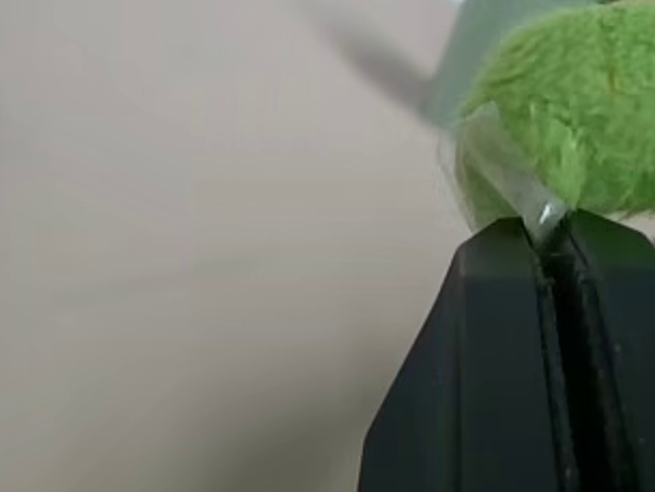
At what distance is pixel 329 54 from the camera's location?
1.716 ft

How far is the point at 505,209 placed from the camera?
9.9 centimetres

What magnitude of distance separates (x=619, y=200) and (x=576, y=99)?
1.5 centimetres

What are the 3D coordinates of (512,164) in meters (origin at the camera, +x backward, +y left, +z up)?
(-0.101, -0.023, 0.010)

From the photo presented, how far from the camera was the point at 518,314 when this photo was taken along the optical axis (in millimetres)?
69

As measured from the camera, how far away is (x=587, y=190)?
4.15 inches

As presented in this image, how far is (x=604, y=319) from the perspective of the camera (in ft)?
0.22

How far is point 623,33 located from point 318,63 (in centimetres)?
41.2

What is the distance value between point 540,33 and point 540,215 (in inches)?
1.07

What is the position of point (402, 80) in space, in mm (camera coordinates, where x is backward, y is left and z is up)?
(-545, -49, 108)

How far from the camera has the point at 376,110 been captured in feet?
1.60

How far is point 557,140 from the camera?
102 millimetres

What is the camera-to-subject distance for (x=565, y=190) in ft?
0.33

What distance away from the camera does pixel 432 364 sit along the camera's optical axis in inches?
2.68

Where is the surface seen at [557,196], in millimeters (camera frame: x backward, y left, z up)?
(-98, -27, 6)
